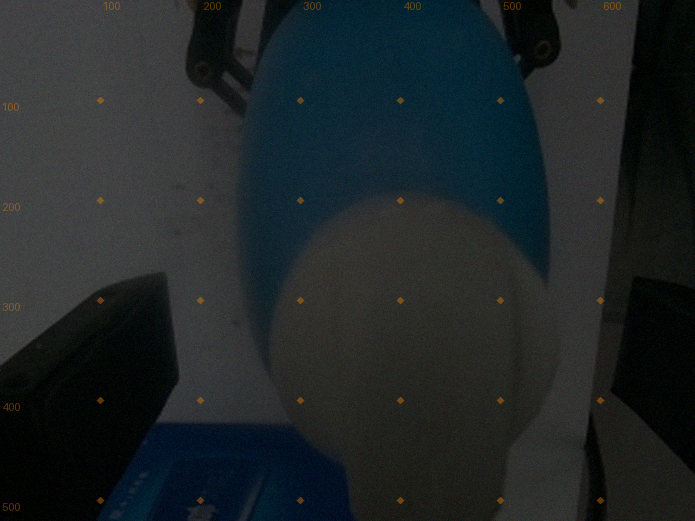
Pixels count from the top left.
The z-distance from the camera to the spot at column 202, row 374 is 37 cm.
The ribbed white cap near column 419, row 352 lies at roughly 5 cm from the camera.
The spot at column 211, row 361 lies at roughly 37 cm from the camera.
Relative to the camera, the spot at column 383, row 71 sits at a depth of 7 cm.
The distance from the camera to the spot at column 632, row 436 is 113 cm.
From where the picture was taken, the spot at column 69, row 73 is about 31 cm away.
